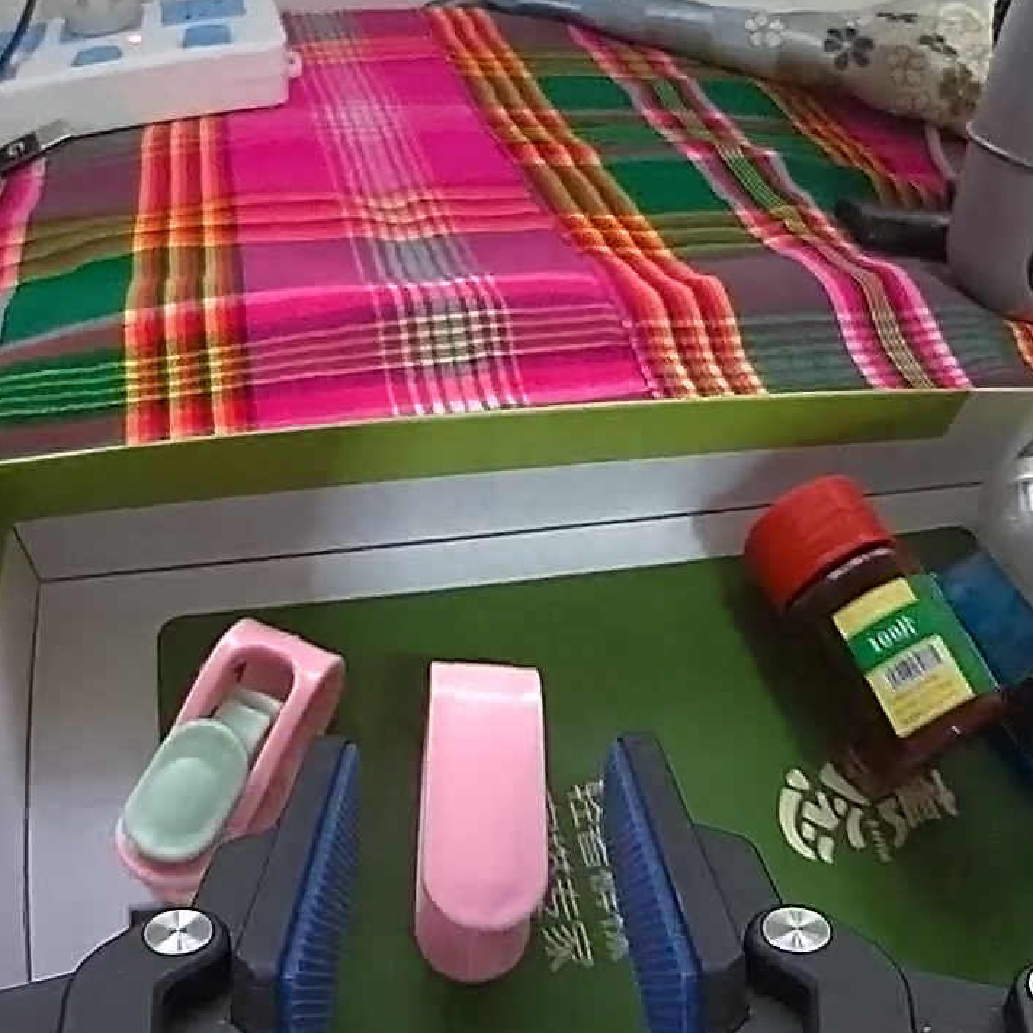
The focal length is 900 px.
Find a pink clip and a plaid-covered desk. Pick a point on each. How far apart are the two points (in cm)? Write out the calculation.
Pink clip: pixel (475, 821), depth ~ 12.2 cm
Plaid-covered desk: pixel (334, 240), depth ~ 24.5 cm
Difference across the image ~ 13.0 cm
Depth difference = 24.5 - 12.2 = 12.3 cm
Straight-line distance = sqrt(difference across the image**2 + depth difference**2) = sqrt(13.0**2 + 12.3**2) = 17.9 cm
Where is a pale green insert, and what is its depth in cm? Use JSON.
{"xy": [228, 756], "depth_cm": 12.5}
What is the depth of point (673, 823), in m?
0.10
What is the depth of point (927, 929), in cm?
13.8
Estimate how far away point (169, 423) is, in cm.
19.6
